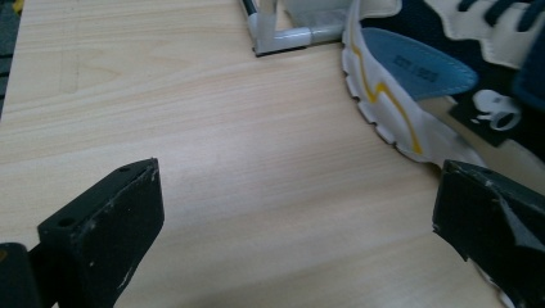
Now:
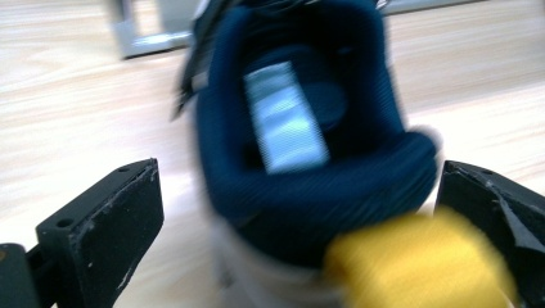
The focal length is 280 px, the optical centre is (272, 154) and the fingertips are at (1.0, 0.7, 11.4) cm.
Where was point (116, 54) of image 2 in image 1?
[246, 51]
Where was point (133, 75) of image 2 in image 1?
[271, 75]
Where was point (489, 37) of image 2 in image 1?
out of view
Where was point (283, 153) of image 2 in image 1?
out of view
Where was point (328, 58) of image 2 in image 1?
out of view
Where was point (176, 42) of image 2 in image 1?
[315, 39]
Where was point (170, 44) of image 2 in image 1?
[308, 40]
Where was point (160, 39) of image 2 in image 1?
[300, 34]
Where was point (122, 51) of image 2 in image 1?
[258, 48]
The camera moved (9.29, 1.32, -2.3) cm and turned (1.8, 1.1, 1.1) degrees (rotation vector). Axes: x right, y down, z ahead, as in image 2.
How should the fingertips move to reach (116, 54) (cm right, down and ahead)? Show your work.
Same point in image 1: (246, 51)
Lens distortion: small
With the camera's turn undone = (246, 51) rotated by (-1.8, -1.1, -1.1) degrees = (239, 61)
Disparity in x = 239 − 116 = 123 px
Pixels from centre = 239 − 272 = -33 px
Depth = (focal length × move right − pixels from centre × move ahead) / disparity = (280 × 9.29 − (-33) × (-2.3)) / 123 = (2601.2 − 75.9) / 123 = 2525.3 / 123 = 20.5 cm
Right of the camera ≈ -11.6 cm
Down from the camera ≈ -7.4 cm
From the fingertips = (right, down, depth) − fingertips = (-11.6, -7.4, 20.5) − (1.0, 0.7, 11.4) = (-12.6, -8.1, 9.1) cm
Between the fingers? no
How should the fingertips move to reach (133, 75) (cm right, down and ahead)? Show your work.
Same point in image 1: (271, 75)
Lens distortion: small
With the camera's turn undone = (271, 75) rotated by (-1.8, -1.1, -1.1) degrees = (264, 84)
Disparity in x = 264 − 133 = 131 px
Pixels from centre = 264 − 272 = -8 px
Depth = (focal length × move right − pixels from centre × move ahead) / disparity = (280 × 9.29 − (-8) × (-2.3)) / 131 = (2601.2 − 18.4) / 131 = 2582.8 / 131 = 19.7 cm
Right of the camera = (x − centre x) × depth / focal length = (133 − 272) × 19.7 / 280 = -9.8 cm
Down from the camera = (y − centre y) × depth / focal length = (75 − 154) × 19.7 / 280 = -5.6 cm
From the fingertips = (right, down, depth) − fingertips = (-9.8, -5.6, 19.7) − (1.0, 0.7, 11.4) = (-10.8, -6.3, 8.3) cm
Between the fingers? no
